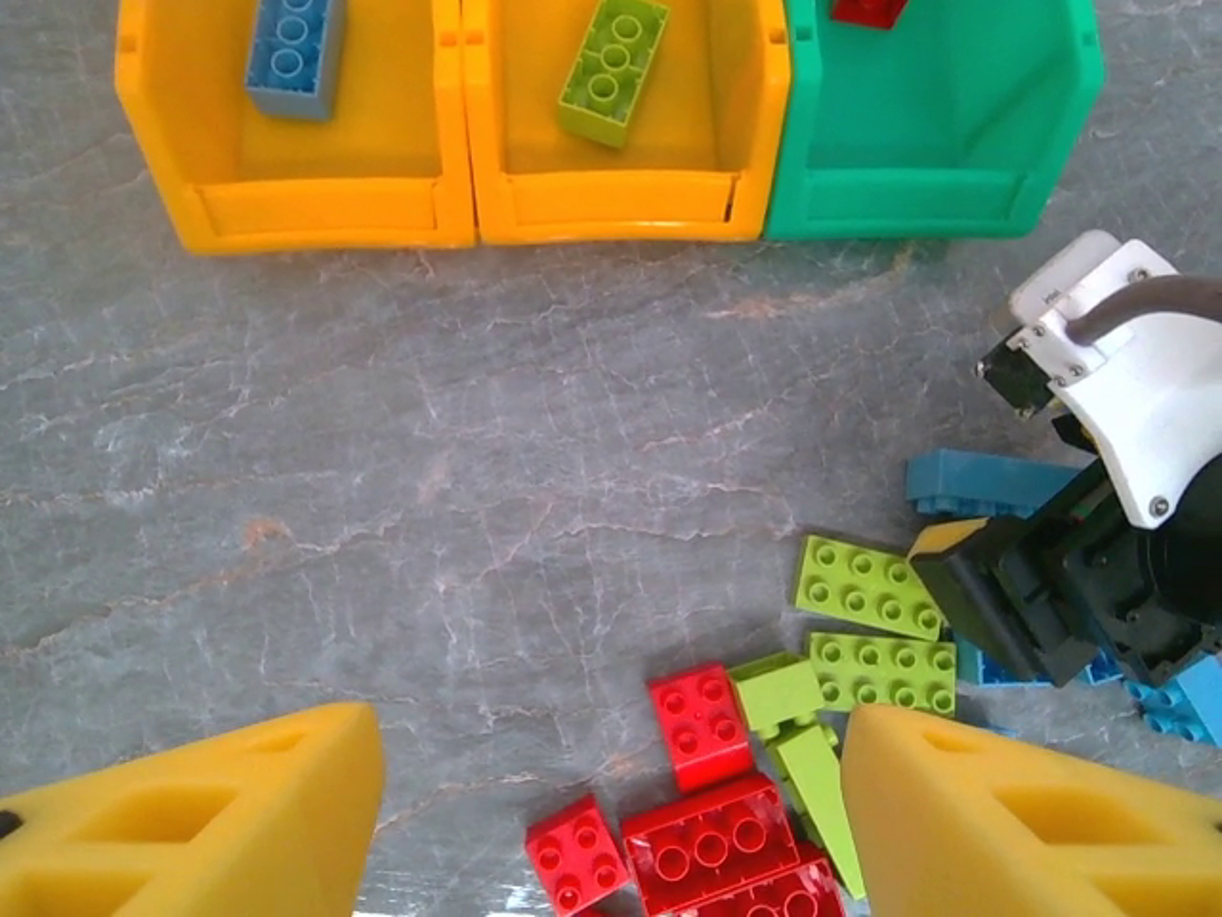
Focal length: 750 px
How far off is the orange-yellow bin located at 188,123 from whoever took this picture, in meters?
Roughly 0.294 meters from the viewpoint.
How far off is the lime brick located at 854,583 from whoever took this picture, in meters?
Roughly 0.321 meters from the viewpoint.
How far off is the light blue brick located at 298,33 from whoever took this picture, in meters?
Roughly 0.333 meters from the viewpoint.
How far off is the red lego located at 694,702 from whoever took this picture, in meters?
Roughly 0.301 meters from the viewpoint.
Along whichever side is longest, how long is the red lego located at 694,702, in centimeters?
Roughly 4.5 centimeters.
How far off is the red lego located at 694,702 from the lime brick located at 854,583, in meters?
It comes to 0.086 meters.
